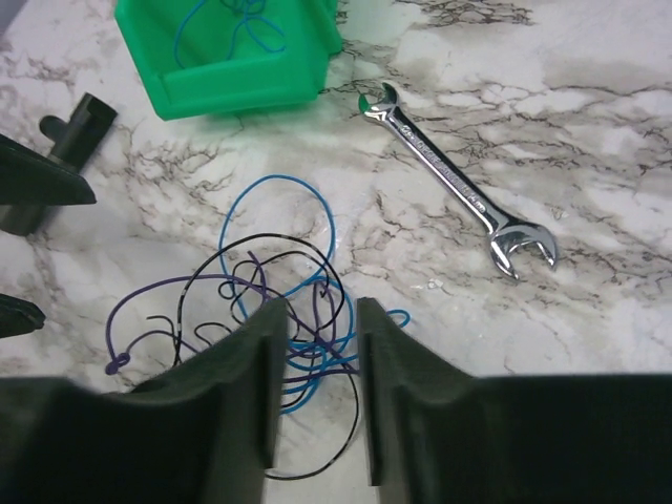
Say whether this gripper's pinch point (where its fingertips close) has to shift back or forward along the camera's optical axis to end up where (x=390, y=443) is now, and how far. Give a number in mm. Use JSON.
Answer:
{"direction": "back", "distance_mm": 67}

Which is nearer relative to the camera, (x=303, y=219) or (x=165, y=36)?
(x=303, y=219)

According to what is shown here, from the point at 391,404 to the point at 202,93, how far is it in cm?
24.5

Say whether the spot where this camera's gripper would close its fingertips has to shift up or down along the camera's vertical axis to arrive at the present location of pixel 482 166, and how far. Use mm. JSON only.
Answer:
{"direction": "up", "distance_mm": 67}

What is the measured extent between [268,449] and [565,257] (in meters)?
0.157

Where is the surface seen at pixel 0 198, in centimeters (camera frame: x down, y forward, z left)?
(-2.5, 18.2, 15.1)

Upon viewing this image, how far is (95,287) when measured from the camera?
0.297 meters

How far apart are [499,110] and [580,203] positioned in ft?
0.222

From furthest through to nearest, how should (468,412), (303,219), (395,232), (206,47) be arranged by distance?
(206,47) → (303,219) → (395,232) → (468,412)

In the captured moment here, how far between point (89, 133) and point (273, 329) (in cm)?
30.4

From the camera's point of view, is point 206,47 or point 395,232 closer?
point 395,232

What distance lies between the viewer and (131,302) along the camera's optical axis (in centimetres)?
28.0

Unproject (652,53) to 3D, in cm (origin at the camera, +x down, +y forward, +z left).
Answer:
(-10.2, 20.6, -15.8)

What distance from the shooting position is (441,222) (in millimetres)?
219

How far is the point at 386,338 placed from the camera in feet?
0.333

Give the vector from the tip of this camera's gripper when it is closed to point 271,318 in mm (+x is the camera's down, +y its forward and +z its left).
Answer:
(0, -25, 14)

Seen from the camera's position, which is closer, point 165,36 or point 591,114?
point 591,114

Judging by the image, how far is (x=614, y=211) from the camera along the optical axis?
191 millimetres

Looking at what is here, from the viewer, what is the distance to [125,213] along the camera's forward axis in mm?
309

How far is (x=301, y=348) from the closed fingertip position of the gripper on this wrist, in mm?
83

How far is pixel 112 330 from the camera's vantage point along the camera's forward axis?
0.279 metres

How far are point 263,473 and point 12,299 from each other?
0.106 metres

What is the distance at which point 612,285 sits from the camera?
0.598 ft

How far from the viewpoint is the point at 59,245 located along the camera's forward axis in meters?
0.326

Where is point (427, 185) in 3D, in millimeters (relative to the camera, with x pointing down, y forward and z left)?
(-38, 228, -49)

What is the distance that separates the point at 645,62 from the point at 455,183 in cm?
11.1

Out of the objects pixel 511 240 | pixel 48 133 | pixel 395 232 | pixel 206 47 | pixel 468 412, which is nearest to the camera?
pixel 468 412
